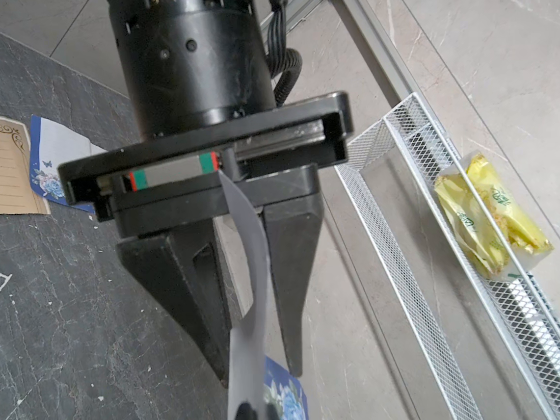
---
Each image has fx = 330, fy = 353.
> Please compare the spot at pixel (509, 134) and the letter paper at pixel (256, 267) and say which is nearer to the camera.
the letter paper at pixel (256, 267)
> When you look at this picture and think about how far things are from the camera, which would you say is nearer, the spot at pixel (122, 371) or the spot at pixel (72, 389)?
the spot at pixel (72, 389)
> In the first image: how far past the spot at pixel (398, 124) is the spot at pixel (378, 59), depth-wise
4.2 in
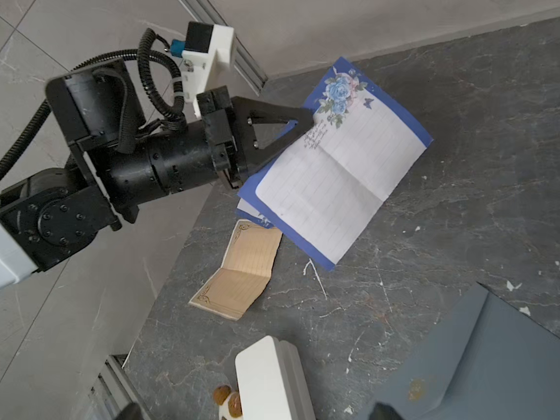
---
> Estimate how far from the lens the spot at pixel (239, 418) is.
15.3 in
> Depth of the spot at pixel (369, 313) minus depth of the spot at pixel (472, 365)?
3.3 in
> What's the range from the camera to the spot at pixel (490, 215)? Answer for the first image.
14.4 in
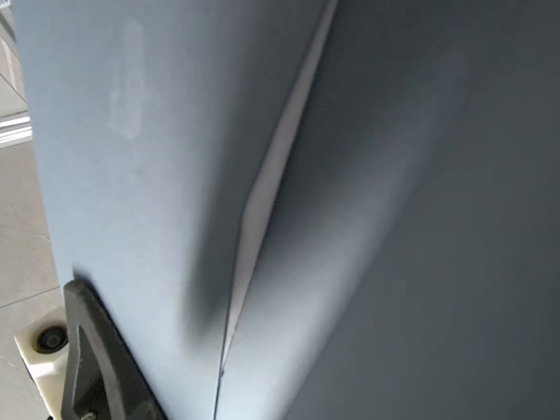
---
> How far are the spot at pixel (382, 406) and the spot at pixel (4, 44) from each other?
23.6 in
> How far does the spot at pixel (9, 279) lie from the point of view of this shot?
21.0 in
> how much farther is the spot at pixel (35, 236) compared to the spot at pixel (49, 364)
14.6 in
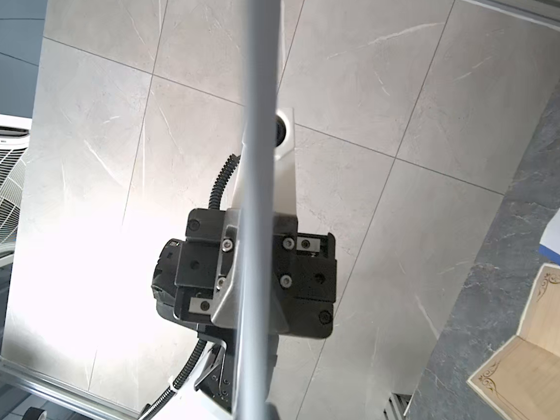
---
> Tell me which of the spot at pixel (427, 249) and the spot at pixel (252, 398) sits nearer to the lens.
the spot at pixel (252, 398)
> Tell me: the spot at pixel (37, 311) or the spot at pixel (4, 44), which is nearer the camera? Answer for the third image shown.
the spot at pixel (4, 44)
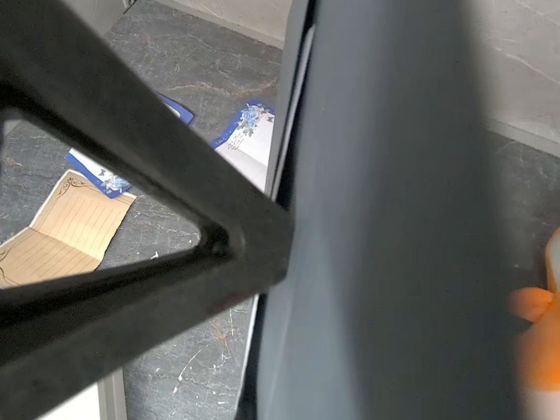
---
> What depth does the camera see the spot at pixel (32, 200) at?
18.1 in
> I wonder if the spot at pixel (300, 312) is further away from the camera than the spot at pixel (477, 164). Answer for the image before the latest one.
no
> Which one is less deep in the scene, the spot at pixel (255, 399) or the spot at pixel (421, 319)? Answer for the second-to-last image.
the spot at pixel (255, 399)
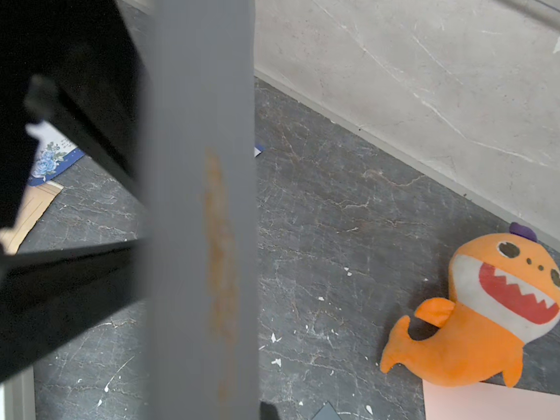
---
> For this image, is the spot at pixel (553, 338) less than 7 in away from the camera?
no
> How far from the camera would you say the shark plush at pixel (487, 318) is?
14.2 in
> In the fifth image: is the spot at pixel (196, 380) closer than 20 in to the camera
yes
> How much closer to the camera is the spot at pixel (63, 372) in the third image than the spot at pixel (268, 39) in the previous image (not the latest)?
14.8 in
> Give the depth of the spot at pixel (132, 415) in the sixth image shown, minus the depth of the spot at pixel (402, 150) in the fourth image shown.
-13.2 in
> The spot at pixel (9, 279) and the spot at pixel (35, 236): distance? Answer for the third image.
3.0 in
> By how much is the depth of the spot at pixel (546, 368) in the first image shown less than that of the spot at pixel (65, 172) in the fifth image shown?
3.0 in
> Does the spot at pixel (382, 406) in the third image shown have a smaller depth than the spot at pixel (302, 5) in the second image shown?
yes
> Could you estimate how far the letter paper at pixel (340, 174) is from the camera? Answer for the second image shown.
12.7 in
